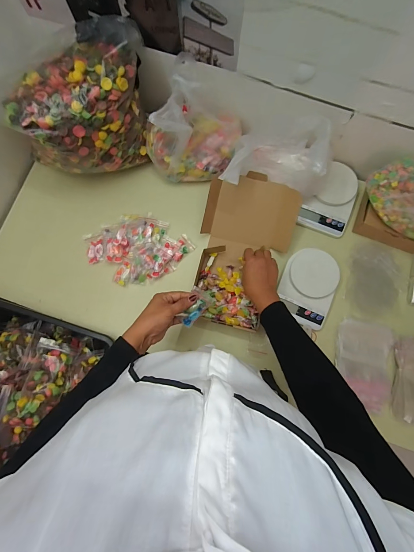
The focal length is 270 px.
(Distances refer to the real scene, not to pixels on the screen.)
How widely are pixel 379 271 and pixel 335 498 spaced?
581mm

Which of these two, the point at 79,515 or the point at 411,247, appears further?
the point at 411,247

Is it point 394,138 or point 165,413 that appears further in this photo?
point 394,138

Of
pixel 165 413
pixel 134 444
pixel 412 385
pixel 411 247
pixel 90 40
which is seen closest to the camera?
pixel 134 444

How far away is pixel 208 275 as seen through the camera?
2.134 feet

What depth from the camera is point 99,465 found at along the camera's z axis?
204mm

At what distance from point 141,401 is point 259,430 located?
11.8 centimetres

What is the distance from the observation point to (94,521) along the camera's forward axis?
6.71 inches

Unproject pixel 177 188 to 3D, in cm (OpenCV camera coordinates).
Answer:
(-7.8, -22.9, 69.6)

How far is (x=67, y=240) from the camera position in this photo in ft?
2.30

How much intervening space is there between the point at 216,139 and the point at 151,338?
47.9 cm

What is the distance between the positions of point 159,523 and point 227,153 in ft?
2.16

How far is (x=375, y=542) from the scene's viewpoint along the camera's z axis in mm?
178

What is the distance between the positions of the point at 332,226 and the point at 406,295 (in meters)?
0.24

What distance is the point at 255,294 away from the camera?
1.785 ft

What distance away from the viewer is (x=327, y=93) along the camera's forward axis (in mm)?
518

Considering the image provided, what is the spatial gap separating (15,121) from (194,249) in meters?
0.44

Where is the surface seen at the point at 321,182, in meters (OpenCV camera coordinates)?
(0.276, -0.226, 0.642)

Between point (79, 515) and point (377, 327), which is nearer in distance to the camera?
point (79, 515)

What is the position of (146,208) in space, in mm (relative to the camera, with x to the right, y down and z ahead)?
(-161, -178, 704)

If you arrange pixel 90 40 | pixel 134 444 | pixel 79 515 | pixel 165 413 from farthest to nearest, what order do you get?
pixel 90 40
pixel 165 413
pixel 134 444
pixel 79 515

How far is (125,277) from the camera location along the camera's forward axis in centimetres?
65.7

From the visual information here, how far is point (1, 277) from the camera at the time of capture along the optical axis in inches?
25.90
